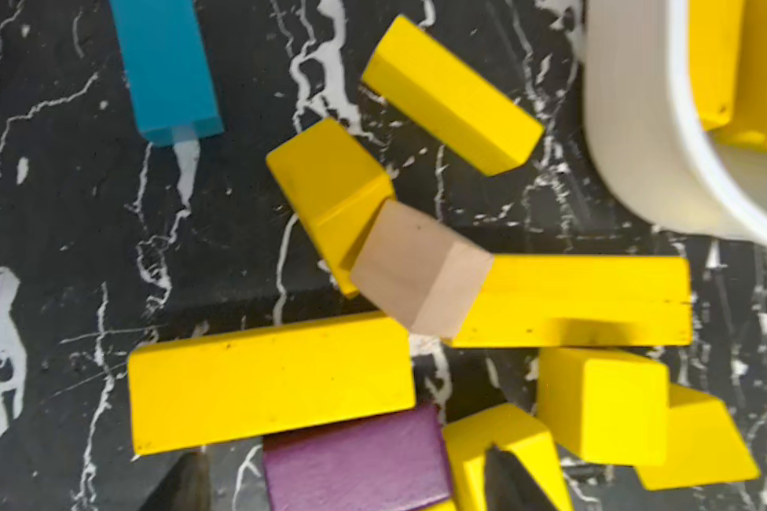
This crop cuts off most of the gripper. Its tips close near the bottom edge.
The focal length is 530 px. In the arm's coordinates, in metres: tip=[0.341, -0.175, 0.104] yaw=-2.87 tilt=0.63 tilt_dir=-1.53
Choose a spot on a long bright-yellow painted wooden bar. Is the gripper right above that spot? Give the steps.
Long bright-yellow painted wooden bar: pixel (270, 379)
Going straight down, the gripper lands at: (312, 384)
Gap right in the picture ≈ -0.013 m
Gap up in the picture ≈ 0.003 m
Picture right, in the arm's axes = (cos(yaw), sin(yaw)) = (cos(-2.87), sin(-2.87)) = (-0.963, -0.268)
Picture up, in the arm's axes = (-sin(yaw), cos(yaw)) = (0.268, -0.963)
Move = gap right × picture right + gap up × picture up = -0.013 × (-0.963, -0.268) + 0.003 × (0.268, -0.963) = (0.013, 0.001) m
Target = tip + move = (0.341, -0.175) + (0.013, 0.001) = (0.354, -0.174) m
Distance to move = √(0.013² + 0.001²) = 0.013 m
Lined up (within 0.02 m)? 0.013 < 0.02, so yes
